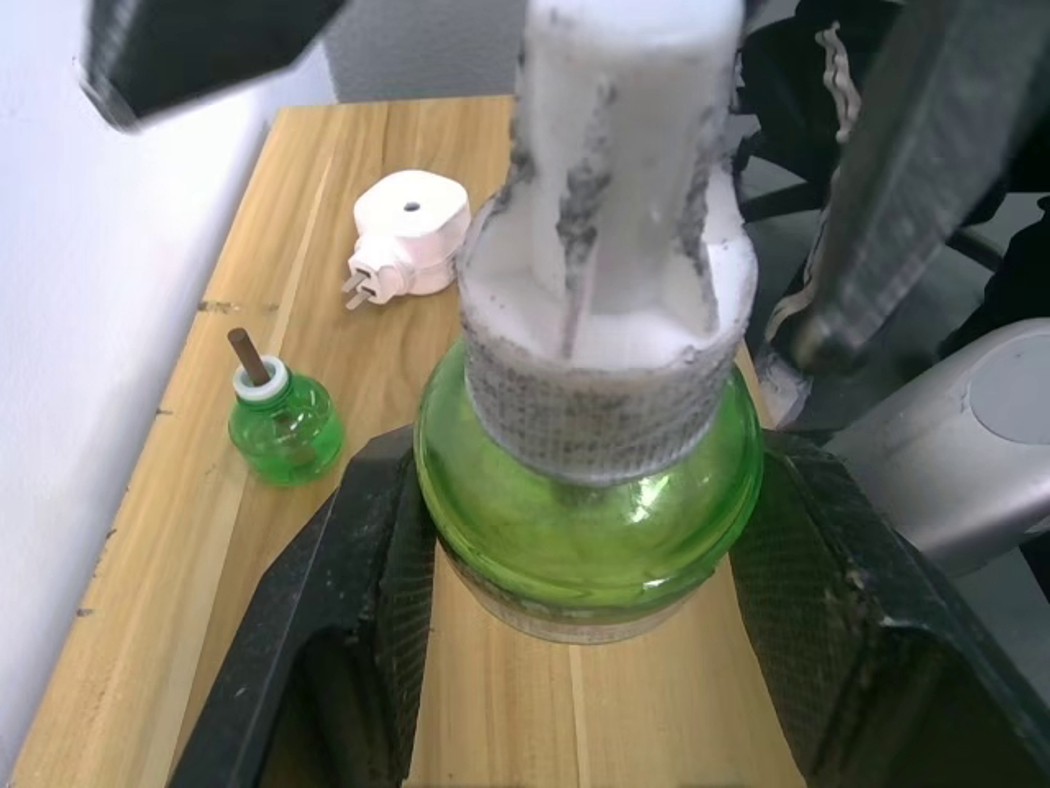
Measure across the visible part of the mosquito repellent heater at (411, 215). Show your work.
Actual span ≈ 7.1 cm
Opposite edges: (400, 296), (418, 170)
Span in pixels = √((418 − 400)² + (296 − 170)²) = 127 px
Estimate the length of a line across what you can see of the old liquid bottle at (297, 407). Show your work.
Actual span ≈ 3.9 cm
Opposite edges: (234, 406), (334, 408)
Span in pixels = √((334 − 234)² + (408 − 406)²) = 100 px
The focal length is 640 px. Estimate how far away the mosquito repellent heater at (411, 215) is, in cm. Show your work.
Depth = focal length × actual span / span in pixels = 640 × 7.1 / 127 = 35.8 cm
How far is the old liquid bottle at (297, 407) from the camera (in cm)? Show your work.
Depth = focal length × actual span / span in pixels = 640 × 3.9 / 100 = 25.0 cm
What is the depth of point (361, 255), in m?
0.330
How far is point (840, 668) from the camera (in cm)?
6.1
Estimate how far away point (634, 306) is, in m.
0.051
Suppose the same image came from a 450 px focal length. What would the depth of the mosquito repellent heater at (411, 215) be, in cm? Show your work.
Depth = focal length × actual span / span in pixels = 450 × 7.1 / 127 = 25.2 cm
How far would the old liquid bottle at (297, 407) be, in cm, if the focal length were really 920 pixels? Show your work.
Depth = focal length × actual span / span in pixels = 920 × 3.9 / 100 = 35.9 cm
